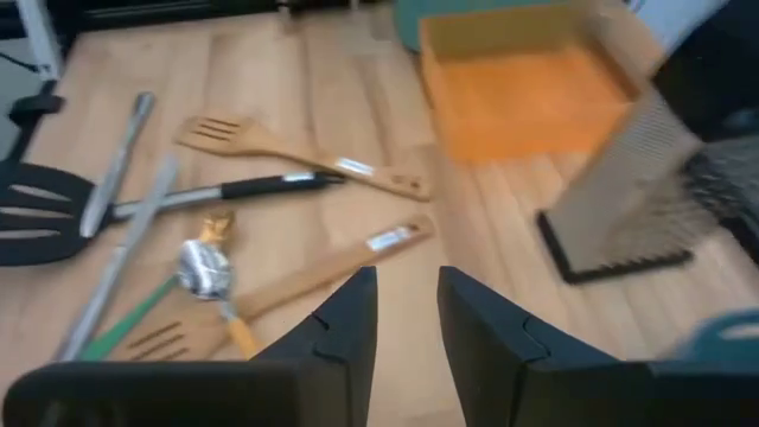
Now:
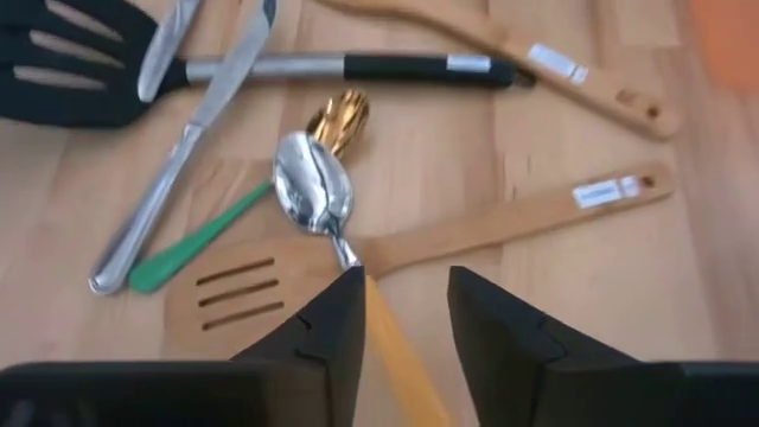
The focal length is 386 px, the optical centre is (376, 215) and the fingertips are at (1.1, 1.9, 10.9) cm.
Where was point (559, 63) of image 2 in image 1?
[356, 166]
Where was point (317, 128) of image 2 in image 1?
[203, 235]
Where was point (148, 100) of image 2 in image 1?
[91, 235]
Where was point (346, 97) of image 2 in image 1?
[220, 213]
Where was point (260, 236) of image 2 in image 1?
[171, 309]
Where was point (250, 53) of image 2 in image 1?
[160, 192]
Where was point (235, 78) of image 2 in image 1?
[150, 211]
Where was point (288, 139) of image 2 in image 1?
[185, 244]
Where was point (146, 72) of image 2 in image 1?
[88, 218]
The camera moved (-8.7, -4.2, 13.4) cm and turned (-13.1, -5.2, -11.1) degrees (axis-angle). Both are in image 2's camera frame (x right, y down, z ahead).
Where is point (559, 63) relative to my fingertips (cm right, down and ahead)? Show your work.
In image 1: (356, 166)
Lens distortion: small
Without the rotation = (356, 166) rotated by (13.1, 5.2, 11.1) degrees = (410, 73)
Disparity in x = 410 - 559 = -149 px
Pixels from centre = 410 - 376 = 34 px
Depth = (focal length * move right - pixels from centre * move ahead) / disparity = (386 * (-8.7) - 34 * 13.4) / (-149) = (-3358.2 - 455.6) / (-149) = -3813.8 / (-149) = 25.6 cm
Right of the camera: about 12.3 cm
Down from the camera: about -10.2 cm
Offset = (right, down, depth) - fingertips = (12.3, -10.2, 25.6) - (1.1, 1.9, 10.9) = (11.2, -12.1, 14.7) cm
Between the fingers? no
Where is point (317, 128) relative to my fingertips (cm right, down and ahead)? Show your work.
In image 1: (203, 235)
Lens distortion: small
Without the rotation = (203, 235) rotated by (13.1, 5.2, 11.1) degrees = (248, 117)
Disparity in x = 248 - 317 = -69 px
Pixels from centre = 248 - 376 = -128 px
Depth = (focal length * move right - pixels from centre * move ahead) / disparity = (386 * (-8.7) - (-128) * 13.4) / (-69) = (-3358.2 - (-1715.2)) / (-69) = -1643 / (-69) = 23.8 cm
Right of the camera = (x - centre x) * depth / focal length = (317 - 376) * 23.8 / 386 = -3.6 cm
Down from the camera = (y - centre y) * depth / focal length = (128 - 215) * 23.8 / 386 = -5.4 cm
Offset = (right, down, depth) - fingertips = (-3.6, -5.4, 23.8) - (1.1, 1.9, 10.9) = (-4.7, -7.3, 12.9) cm
Between the fingers? no
